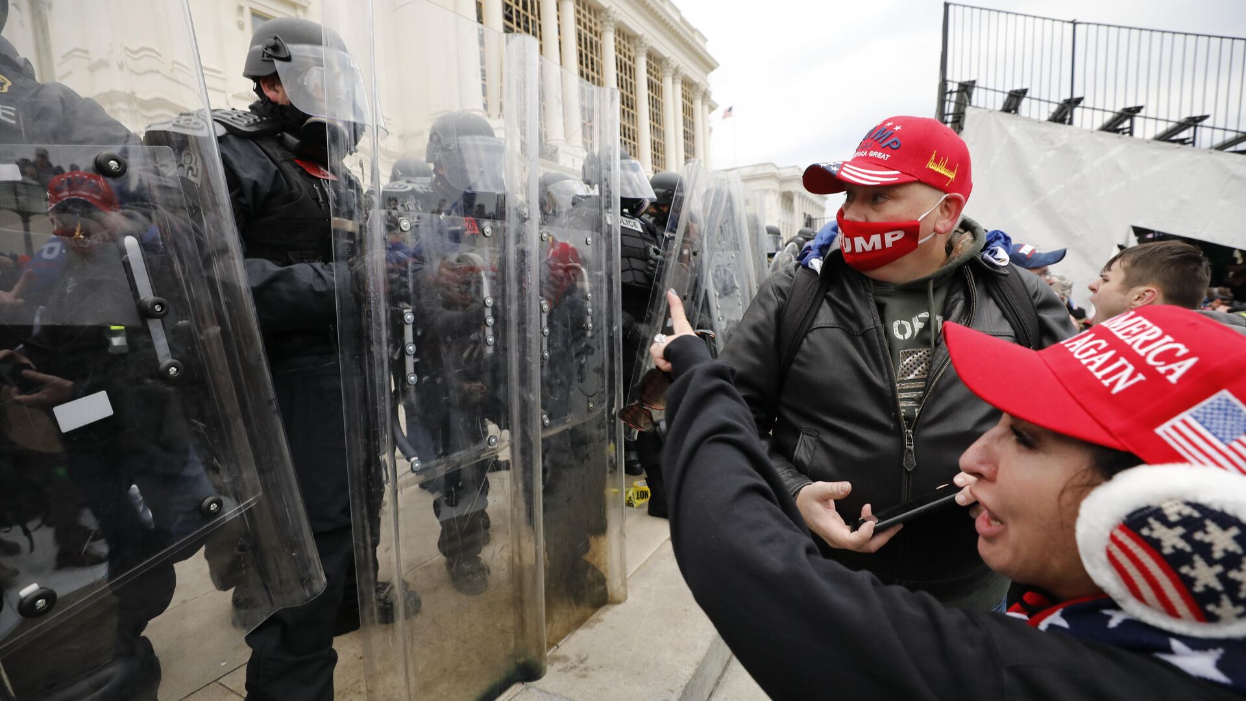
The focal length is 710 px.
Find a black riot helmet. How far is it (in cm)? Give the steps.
Position in the image: (311, 80)
Edge pixels: (265, 21), (357, 143)
Span in the image = sqrt((357 - 265)**2 + (143 - 21)**2) = 153 px
True span ~ 28.9 cm
Distance from the camera = focal length * true span / span in the image = 710 * 28.9 / 153 = 134.1 cm
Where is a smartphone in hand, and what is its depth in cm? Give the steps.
Position in the image: (914, 508)
Edge pixels: (854, 530), (960, 491)
Span in the image = sqrt((960 - 854)**2 + (530 - 491)**2) = 113 px
True span ~ 15.7 cm
Distance from the camera = focal length * true span / span in the image = 710 * 15.7 / 113 = 98.6 cm
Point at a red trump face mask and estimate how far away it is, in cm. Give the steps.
Position in the image: (880, 239)
Edge pixels: (841, 247), (936, 232)
Span in the image = sqrt((936 - 841)**2 + (247 - 232)**2) = 96 px
True span ~ 14.9 cm
Distance from the camera = focal length * true span / span in the image = 710 * 14.9 / 96 = 110.2 cm
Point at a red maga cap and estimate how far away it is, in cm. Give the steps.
Position in the image: (900, 159)
Edge pixels: (805, 171), (968, 151)
Span in the image = sqrt((968 - 805)**2 + (171 - 151)**2) = 164 px
True span ~ 25.5 cm
Distance from the camera = focal length * true span / span in the image = 710 * 25.5 / 164 = 110.4 cm
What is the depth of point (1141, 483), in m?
0.556
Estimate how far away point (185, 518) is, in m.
0.862
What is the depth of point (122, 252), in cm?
82.4
